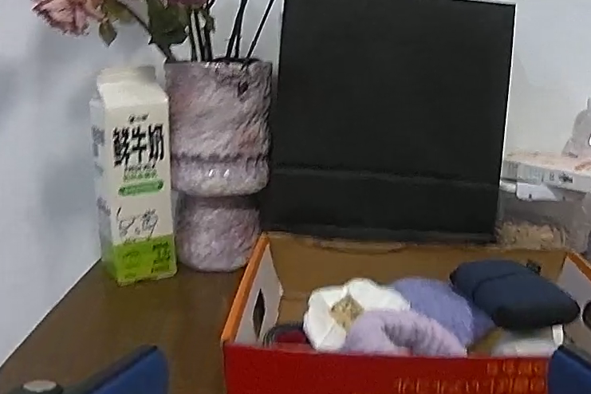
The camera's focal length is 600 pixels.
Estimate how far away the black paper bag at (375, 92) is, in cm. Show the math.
Physical span: about 25.1 cm
Endpoints: (277, 83), (506, 106)
Span in the image = sqrt((506 - 277)^2 + (106 - 83)^2) = 230 px
Depth = focal length * physical span / span in the image = 600 * 25.1 / 230 = 65.5 cm
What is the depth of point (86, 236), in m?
0.793
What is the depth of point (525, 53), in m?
0.742
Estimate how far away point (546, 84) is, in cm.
75.2
